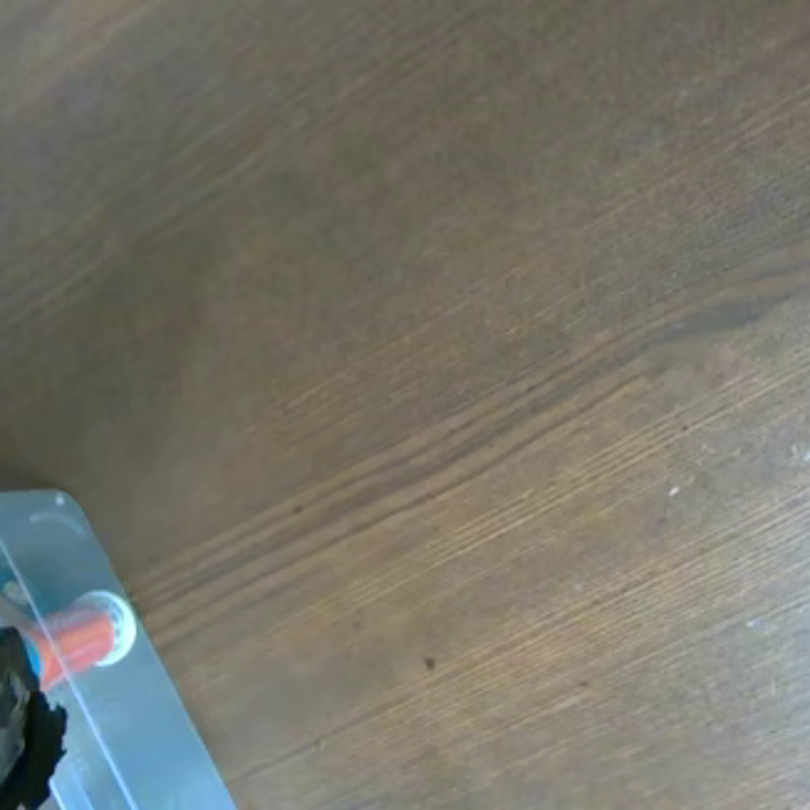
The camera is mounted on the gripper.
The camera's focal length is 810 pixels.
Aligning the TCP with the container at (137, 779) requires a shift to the left.
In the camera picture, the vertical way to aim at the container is down.
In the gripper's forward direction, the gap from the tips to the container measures 157 mm.
